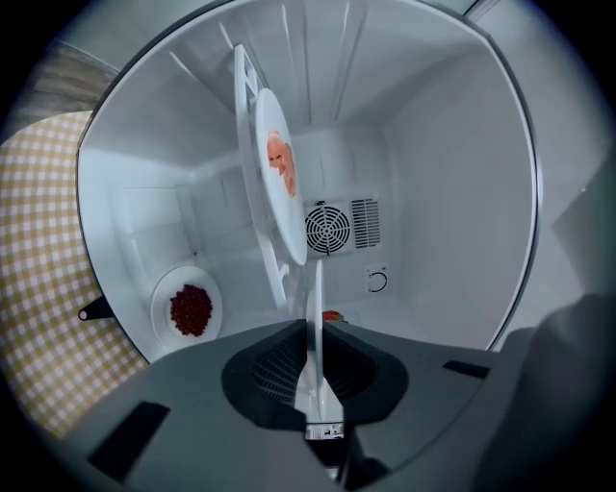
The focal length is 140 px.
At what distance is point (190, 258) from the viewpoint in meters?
0.215

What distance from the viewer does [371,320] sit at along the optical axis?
0.809ft

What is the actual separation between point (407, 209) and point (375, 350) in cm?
22.1

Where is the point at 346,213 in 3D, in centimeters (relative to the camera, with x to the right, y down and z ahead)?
(6.1, -5.7, 23.6)

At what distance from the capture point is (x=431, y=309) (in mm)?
164

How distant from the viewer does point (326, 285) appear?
0.907ft

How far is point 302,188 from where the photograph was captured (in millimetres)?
229

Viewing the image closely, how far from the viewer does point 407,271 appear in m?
0.226

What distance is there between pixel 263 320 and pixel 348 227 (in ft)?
0.855

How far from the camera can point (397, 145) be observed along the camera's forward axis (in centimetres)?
17.6

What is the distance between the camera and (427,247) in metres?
0.170

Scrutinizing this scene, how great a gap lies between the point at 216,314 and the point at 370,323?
0.299 meters

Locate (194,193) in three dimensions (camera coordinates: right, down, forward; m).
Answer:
(-0.222, -0.106, 0.229)

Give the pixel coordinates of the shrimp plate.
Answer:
(283,171)

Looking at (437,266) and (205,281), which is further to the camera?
(205,281)

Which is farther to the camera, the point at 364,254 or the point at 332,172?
the point at 364,254

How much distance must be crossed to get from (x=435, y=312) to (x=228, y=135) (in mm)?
387

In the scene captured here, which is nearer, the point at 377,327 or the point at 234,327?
the point at 377,327
